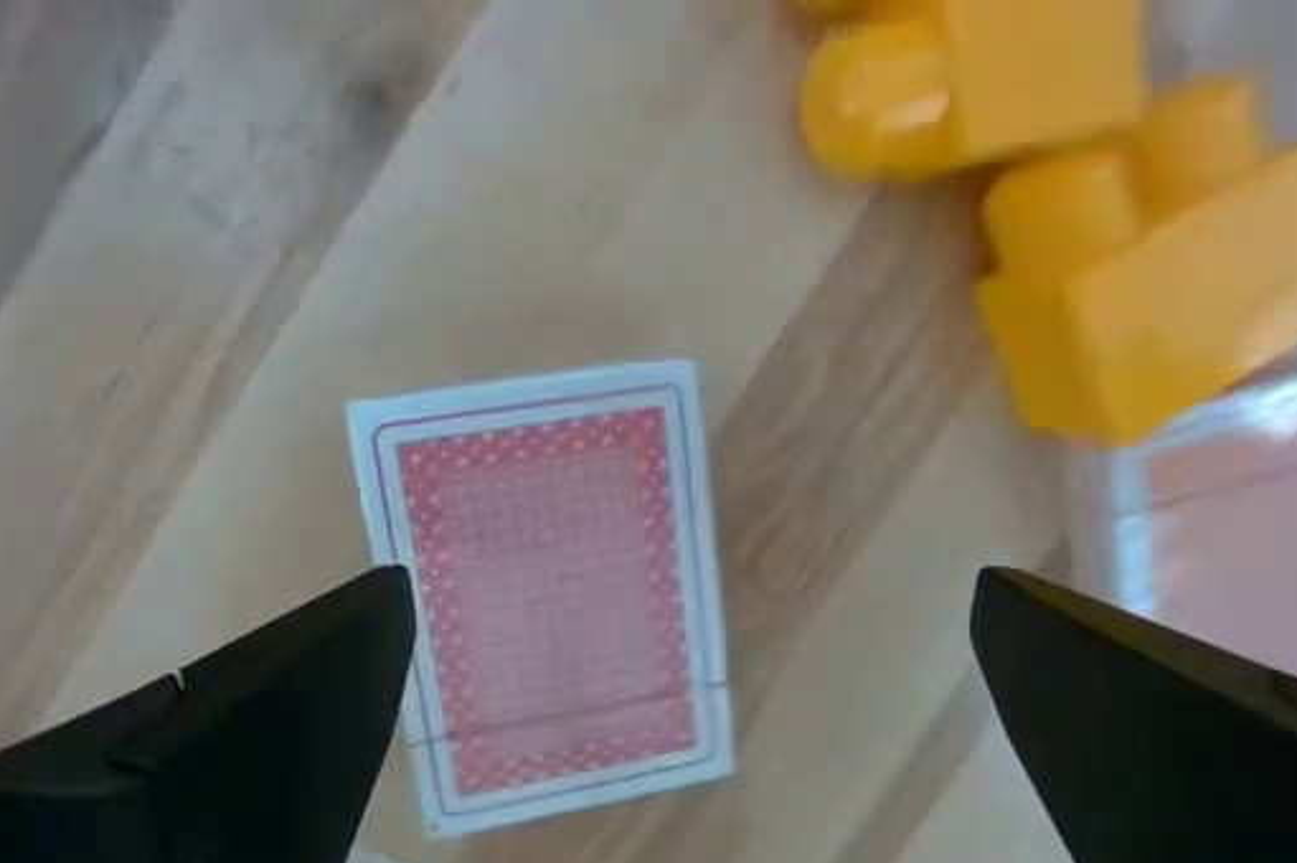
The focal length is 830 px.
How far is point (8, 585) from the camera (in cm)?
15.7
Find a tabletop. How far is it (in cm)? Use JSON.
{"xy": [115, 303], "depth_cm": 15.2}
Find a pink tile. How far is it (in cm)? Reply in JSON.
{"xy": [549, 590], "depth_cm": 16.2}
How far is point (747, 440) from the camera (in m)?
0.18
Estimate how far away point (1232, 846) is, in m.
0.07
